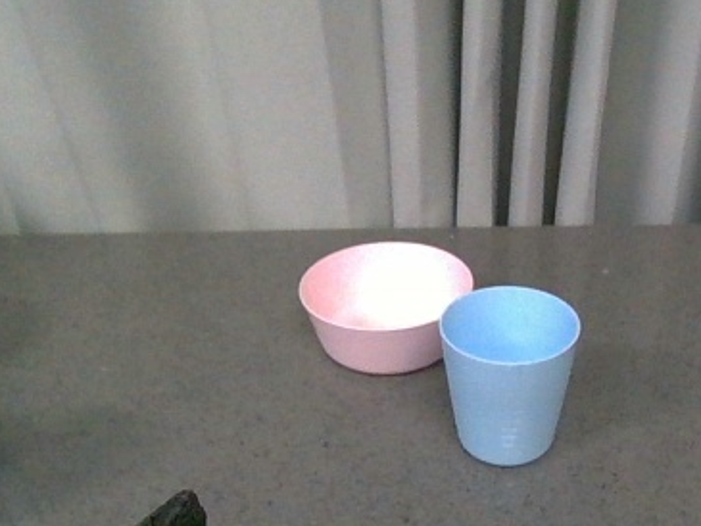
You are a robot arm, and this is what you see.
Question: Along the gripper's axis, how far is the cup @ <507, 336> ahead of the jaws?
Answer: Roughly 12.5 in.

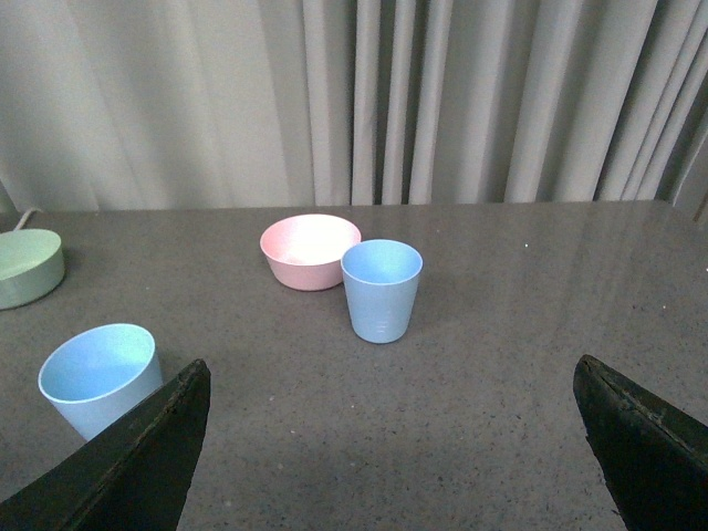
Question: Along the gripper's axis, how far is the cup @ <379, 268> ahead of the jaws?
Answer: Roughly 12.6 in.

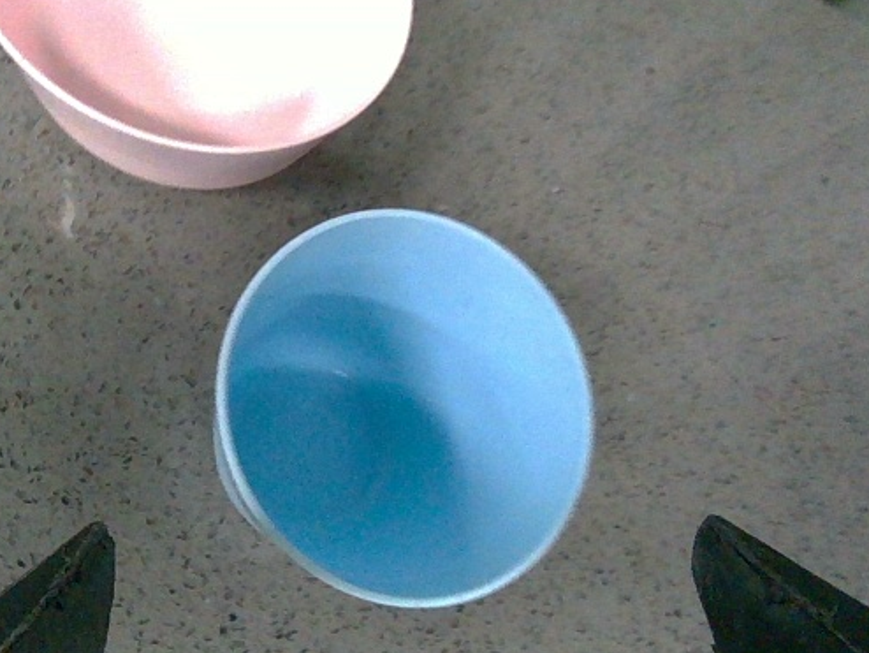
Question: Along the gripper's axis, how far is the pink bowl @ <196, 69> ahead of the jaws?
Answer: Roughly 6.4 in.

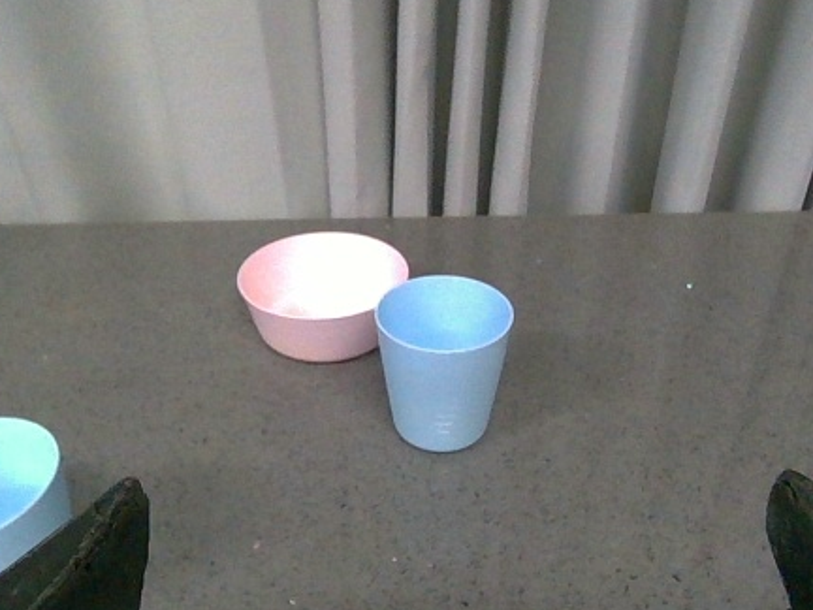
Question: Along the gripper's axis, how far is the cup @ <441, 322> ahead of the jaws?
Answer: Roughly 12.6 in.

